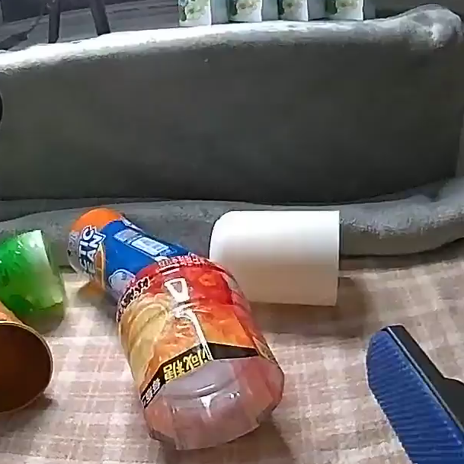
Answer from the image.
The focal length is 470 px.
how wide the orange jar is? (Unit: m)
Probably around 0.076 m.
What is the depth value of the orange jar? (Unit: m)
It's 0.227 m away.
